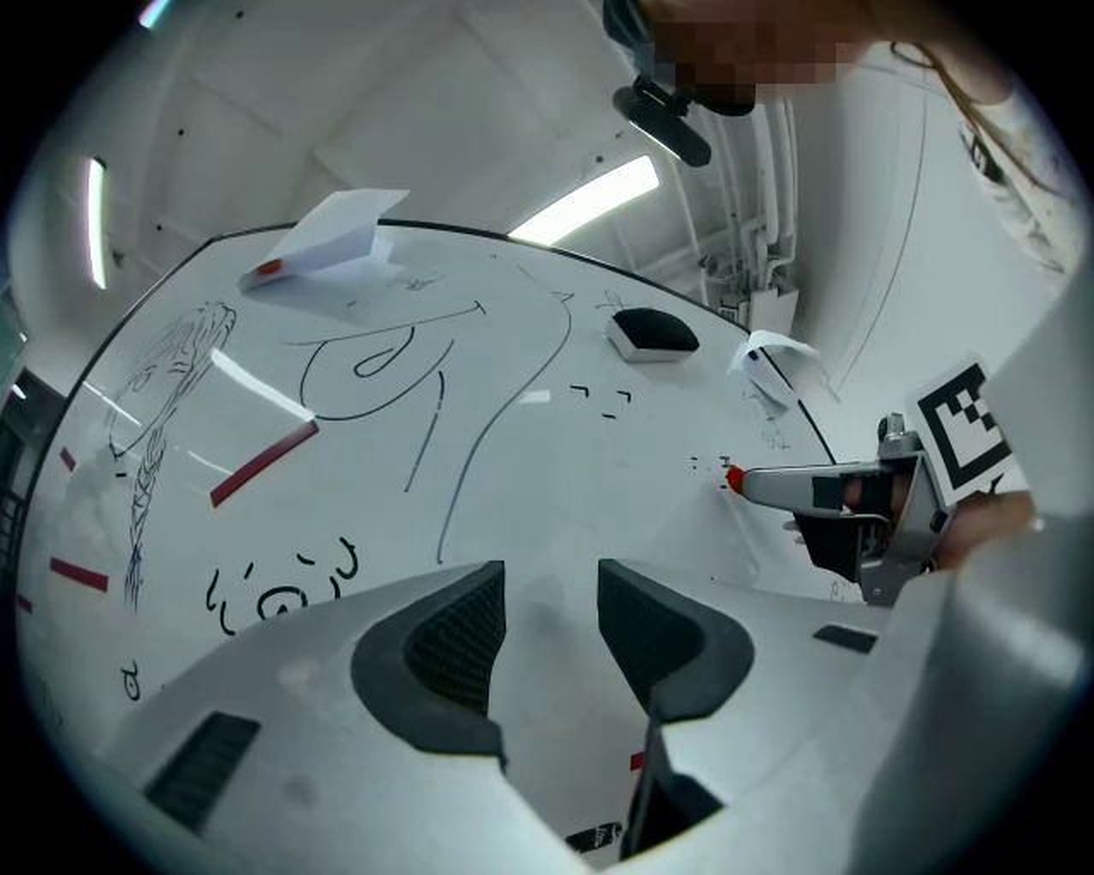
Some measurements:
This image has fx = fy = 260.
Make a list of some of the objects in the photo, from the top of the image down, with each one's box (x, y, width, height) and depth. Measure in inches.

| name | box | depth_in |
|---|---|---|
| black whiteboard eraser | [607, 308, 92, 54] | 9.6 |
| folded white paper | [730, 330, 97, 78] | 16.7 |

